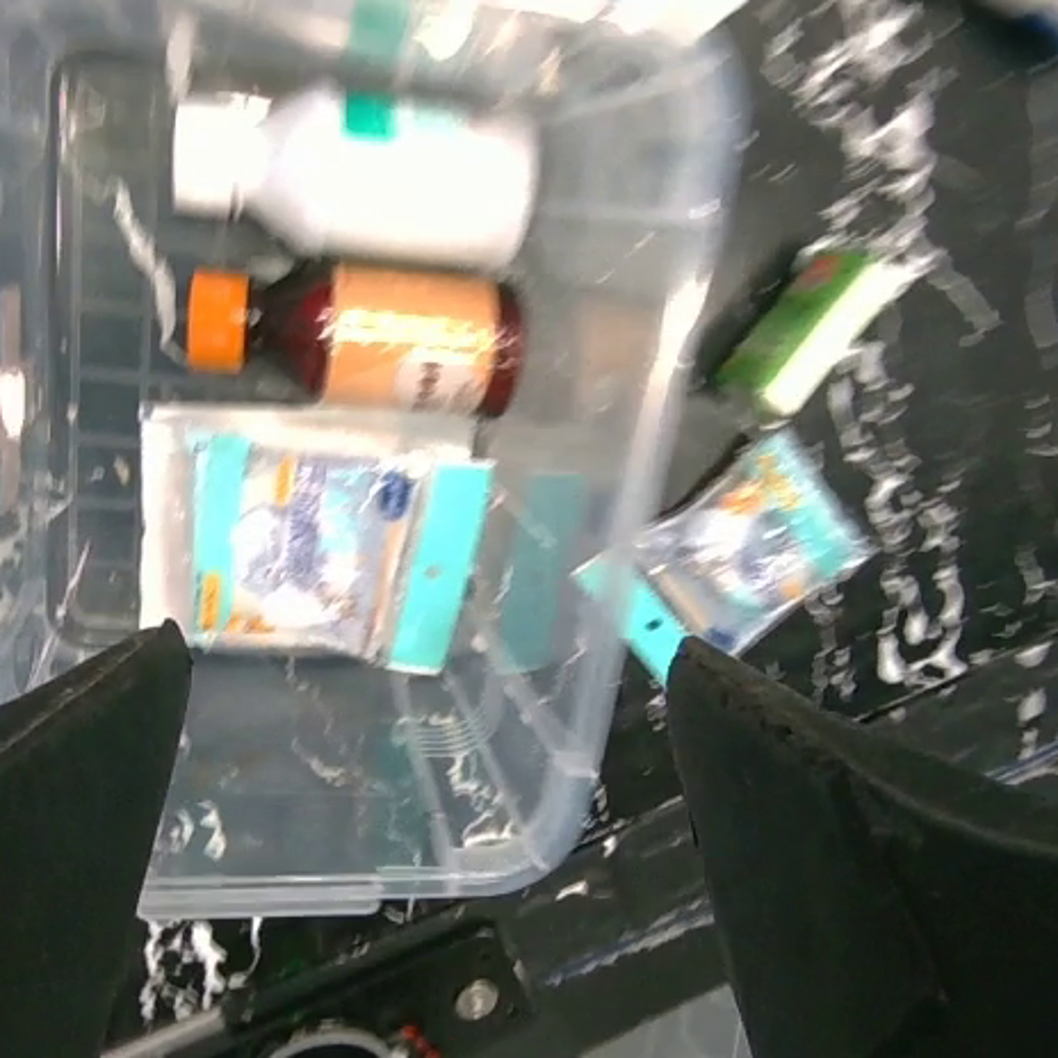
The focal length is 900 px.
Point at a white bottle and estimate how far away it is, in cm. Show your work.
Location: (356, 178)
Edges: (174, 157), (537, 190)
Size in pixels = sqrt((537 - 174)^2 + (190 - 157)^2) = 364 px
Physical size ≈ 10.1 cm
Depth = focal length * physical size / size in pixels = 900 * 10.1 / 364 = 25.0 cm
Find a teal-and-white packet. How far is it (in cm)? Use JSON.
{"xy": [302, 552], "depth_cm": 28.5}
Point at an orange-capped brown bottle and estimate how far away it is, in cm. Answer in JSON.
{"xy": [381, 336], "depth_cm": 25.9}
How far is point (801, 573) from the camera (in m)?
0.36
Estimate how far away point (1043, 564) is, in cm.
39.6
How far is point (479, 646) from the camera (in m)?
0.31
